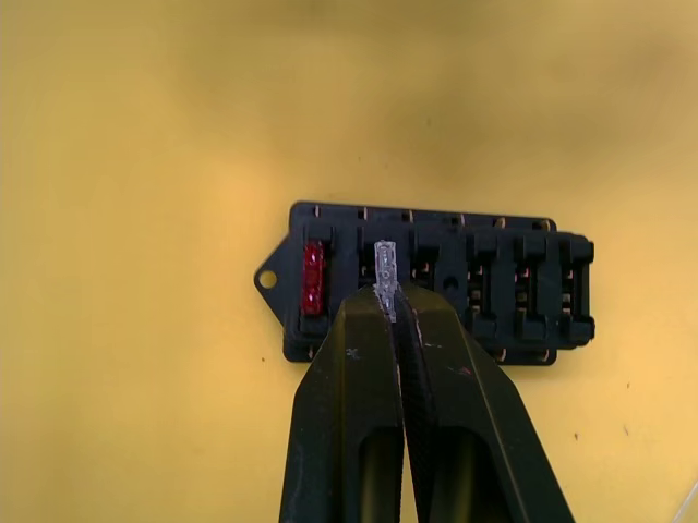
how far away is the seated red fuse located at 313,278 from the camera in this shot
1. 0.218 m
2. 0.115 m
2.
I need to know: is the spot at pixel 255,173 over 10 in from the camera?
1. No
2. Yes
1.
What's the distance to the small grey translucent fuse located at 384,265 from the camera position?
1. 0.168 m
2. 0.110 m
2.
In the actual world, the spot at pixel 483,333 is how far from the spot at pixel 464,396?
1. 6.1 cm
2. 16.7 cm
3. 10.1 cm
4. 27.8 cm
1.
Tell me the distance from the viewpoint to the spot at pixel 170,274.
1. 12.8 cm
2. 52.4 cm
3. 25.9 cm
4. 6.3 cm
1.
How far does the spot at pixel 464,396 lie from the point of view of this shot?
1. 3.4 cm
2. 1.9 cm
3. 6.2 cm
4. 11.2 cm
3.
